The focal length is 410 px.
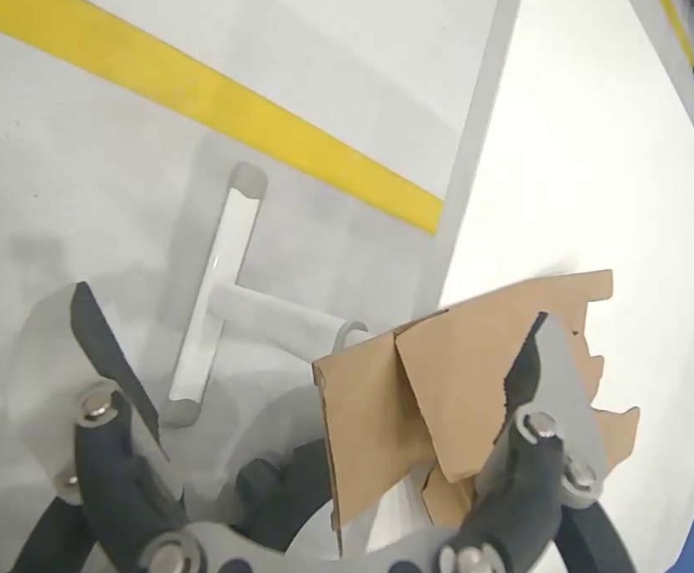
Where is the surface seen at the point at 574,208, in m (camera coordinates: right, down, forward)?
(0.145, -0.050, 0.262)

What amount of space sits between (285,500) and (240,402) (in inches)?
7.98

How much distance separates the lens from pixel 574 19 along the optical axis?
0.235 m

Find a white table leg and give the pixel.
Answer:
[221,283]

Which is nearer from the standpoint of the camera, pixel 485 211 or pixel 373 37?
pixel 485 211

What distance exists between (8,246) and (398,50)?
34.96 inches

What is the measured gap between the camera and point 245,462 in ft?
2.685

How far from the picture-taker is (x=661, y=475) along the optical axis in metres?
0.549

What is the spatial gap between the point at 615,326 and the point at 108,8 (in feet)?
2.620

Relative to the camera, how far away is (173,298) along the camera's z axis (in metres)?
0.705

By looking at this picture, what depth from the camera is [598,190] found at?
280 millimetres

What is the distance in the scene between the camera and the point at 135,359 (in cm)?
67.7

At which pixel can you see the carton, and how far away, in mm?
(474, 359), 212 mm

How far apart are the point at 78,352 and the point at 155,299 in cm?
66.4

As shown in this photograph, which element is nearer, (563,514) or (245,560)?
(245,560)

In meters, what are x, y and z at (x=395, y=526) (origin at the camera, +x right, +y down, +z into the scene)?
(0.025, 0.123, 0.203)

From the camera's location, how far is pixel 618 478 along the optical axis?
42.4 cm

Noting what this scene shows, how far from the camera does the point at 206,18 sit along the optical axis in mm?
684

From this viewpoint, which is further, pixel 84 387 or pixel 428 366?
pixel 428 366
